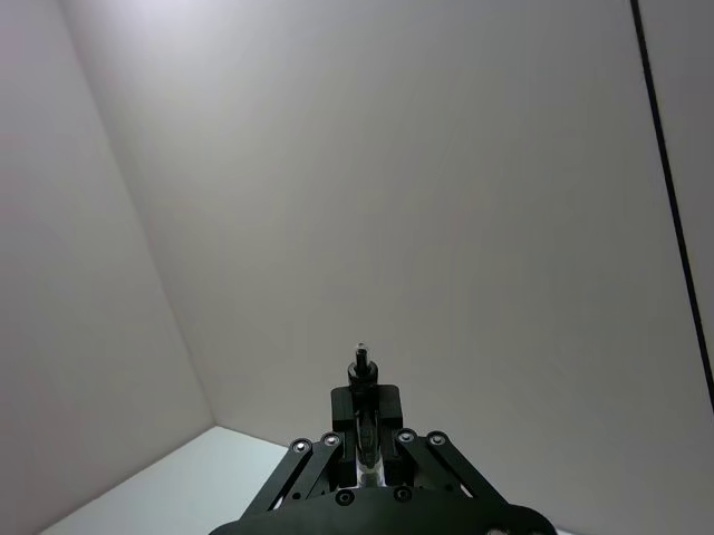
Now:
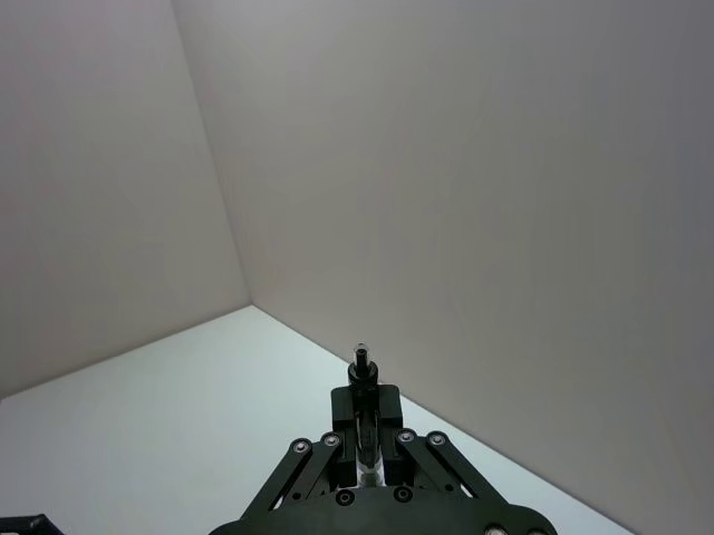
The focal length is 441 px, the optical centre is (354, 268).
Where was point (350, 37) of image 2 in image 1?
[291, 184]
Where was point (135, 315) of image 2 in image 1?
[99, 459]
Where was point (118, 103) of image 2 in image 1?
[73, 255]
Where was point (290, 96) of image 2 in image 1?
[241, 231]
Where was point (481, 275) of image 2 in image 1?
[427, 349]
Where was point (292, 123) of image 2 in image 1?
[245, 251]
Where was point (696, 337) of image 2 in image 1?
[580, 360]
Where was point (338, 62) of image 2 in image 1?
[282, 203]
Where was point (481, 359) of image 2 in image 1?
[442, 418]
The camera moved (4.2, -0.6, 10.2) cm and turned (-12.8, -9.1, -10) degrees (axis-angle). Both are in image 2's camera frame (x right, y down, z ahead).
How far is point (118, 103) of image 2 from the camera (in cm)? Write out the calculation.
In image 1: (73, 255)
Lens distortion: small
Without the rotation = (73, 255) rotated by (12.8, 9.1, 10) degrees = (168, 118)
Disparity in x = 168 - 118 = 50 px
Pixels from centre = 168 - 354 = -186 px
Depth = (focal length × move right - pixels from centre × move ahead) / disparity = (441 × 4.2 - (-186) × 10.2) / 50 = (1852.2 - (-1897.2)) / 50 = 3749.4 / 50 = 75.0 cm
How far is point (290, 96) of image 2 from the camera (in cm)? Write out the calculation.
In image 1: (241, 231)
Lens distortion: small
Without the rotation = (241, 231) rotated by (12.8, 9.1, 10) degrees = (327, 117)
Disparity in x = 327 - 290 = 37 px
Pixels from centre = 327 - 354 = -27 px
Depth = (focal length × move right - pixels from centre × move ahead) / disparity = (441 × 4.2 - (-27) × 10.2) / 37 = (1852.2 - (-275.4)) / 37 = 2127.6 / 37 = 57.5 cm
